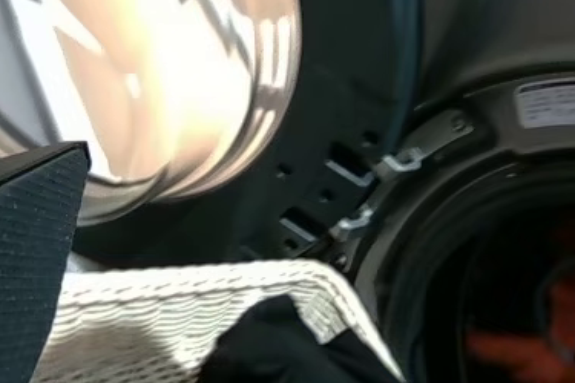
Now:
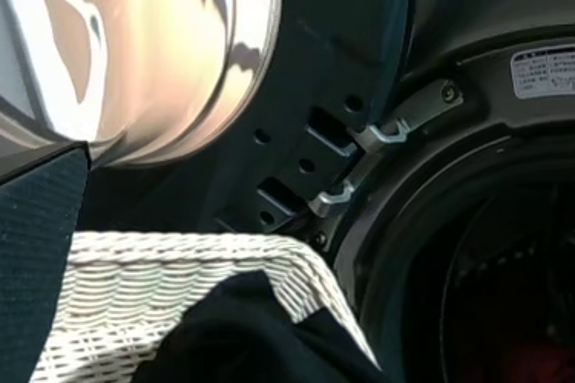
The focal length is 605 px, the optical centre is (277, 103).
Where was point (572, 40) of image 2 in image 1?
[572, 75]
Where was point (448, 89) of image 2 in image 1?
[457, 119]
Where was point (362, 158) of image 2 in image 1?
[378, 185]
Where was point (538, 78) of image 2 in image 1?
[542, 109]
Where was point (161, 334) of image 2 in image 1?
[198, 361]
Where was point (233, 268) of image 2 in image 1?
[262, 294]
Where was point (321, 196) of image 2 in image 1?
[341, 222]
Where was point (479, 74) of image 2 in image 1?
[485, 105]
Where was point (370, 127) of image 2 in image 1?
[386, 158]
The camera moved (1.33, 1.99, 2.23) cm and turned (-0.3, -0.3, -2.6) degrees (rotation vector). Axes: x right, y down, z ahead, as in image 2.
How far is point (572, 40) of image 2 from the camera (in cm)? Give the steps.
Same point in image 1: (572, 75)
Lens distortion: small
Corrected for the turn = (572, 75) rotated by (0.3, 0.3, 2.6) degrees = (577, 85)
Shift in y = 85 − 40 = 45 px
Pixels from centre = 85 − 103 = -18 px
Depth = (focal length × move down − pixels from centre × move ahead) ÷ shift = (605 × 1.99 − (-18) × 2.23) ÷ 45 = (1203.95 − (-40.14)) ÷ 45 = 1244.09 ÷ 45 = 27.6 cm
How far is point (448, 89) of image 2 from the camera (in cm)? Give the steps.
Same point in image 1: (457, 119)
Lens distortion: small
Corrected for the turn = (457, 119) rotated by (0.3, 0.3, 2.6) degrees = (460, 124)
Shift in y = 124 − 89 = 35 px
Pixels from centre = 124 − 103 = 21 px
Depth = (focal length × move down − pixels from centre × move ahead) ÷ shift = (605 × 1.99 − 21 × 2.23) ÷ 35 = (1203.95 − 46.83) ÷ 35 = 1157.12 ÷ 35 = 33.1 cm
